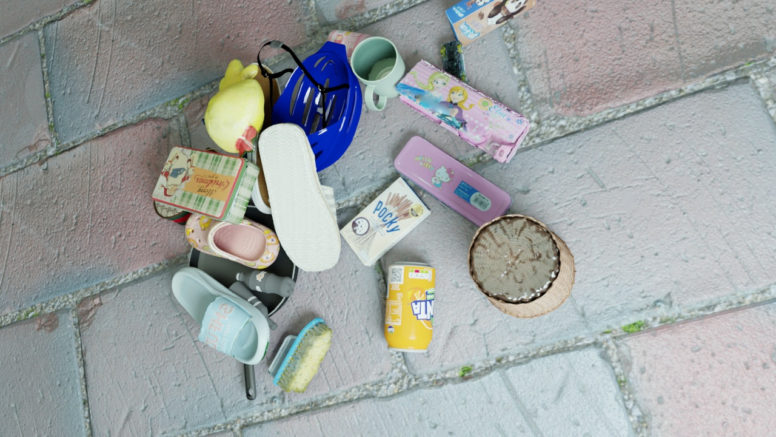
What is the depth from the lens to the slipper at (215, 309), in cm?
97.5
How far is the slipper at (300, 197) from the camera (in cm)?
96.0
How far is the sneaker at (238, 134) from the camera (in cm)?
105.8
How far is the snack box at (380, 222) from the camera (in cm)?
98.3
